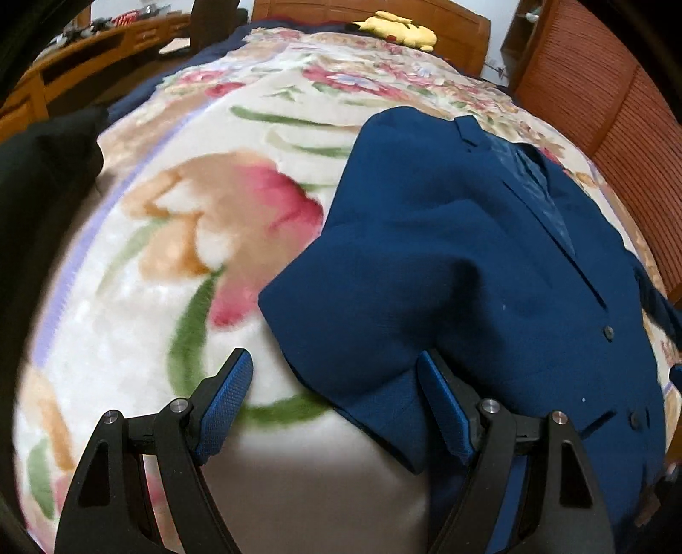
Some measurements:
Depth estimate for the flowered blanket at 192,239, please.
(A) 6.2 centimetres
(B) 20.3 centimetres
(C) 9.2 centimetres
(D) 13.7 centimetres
(D) 13.7 centimetres
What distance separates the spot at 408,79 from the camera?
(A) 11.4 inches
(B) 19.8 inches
(B) 19.8 inches
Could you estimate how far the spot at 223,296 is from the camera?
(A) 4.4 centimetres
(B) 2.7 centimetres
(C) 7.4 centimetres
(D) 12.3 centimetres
(D) 12.3 centimetres
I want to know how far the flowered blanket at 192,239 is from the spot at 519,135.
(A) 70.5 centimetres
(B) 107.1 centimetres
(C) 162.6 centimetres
(A) 70.5 centimetres
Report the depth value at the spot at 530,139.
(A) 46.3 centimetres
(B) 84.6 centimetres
(A) 46.3 centimetres
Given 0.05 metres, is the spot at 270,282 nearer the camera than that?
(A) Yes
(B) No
(B) No
